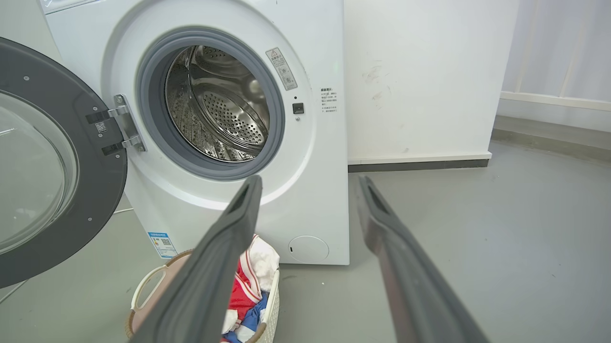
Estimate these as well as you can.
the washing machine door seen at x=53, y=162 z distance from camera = 435 millimetres.
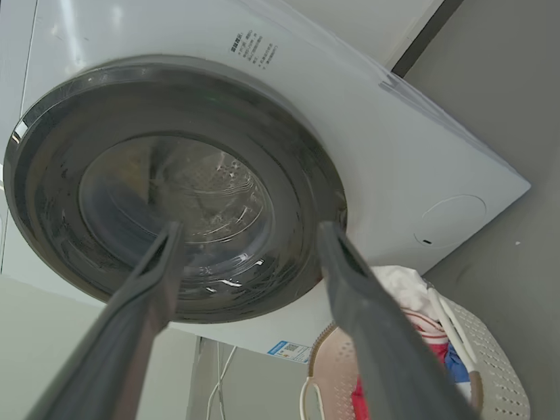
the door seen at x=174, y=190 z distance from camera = 528 millimetres.
